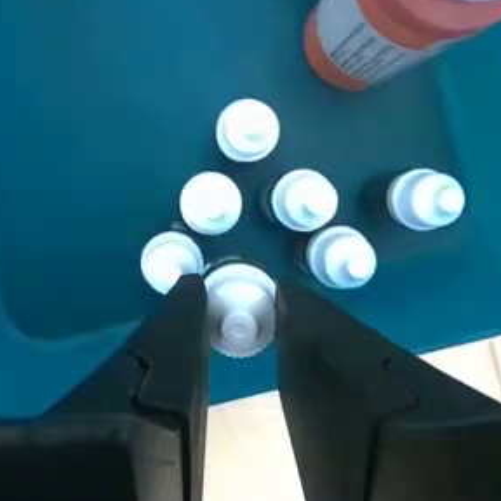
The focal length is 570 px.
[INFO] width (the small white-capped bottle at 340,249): 0.7 inches.
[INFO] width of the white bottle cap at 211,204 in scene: 0.7 inches.
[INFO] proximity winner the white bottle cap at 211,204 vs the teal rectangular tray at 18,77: The white bottle cap.
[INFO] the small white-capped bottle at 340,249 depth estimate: 6.1 inches.
